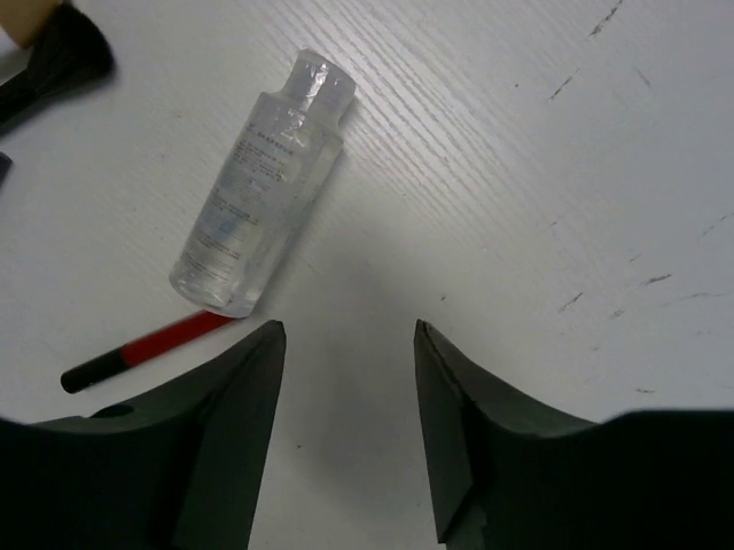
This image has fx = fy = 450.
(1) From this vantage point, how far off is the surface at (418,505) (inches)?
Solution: About 10.0 in.
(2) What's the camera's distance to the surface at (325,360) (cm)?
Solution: About 23.9 cm.
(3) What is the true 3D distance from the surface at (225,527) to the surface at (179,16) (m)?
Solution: About 0.220 m.
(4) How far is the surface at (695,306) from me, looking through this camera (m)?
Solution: About 0.228 m.
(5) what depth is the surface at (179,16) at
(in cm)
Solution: About 20.9 cm.
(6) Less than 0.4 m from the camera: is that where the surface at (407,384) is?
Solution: Yes.
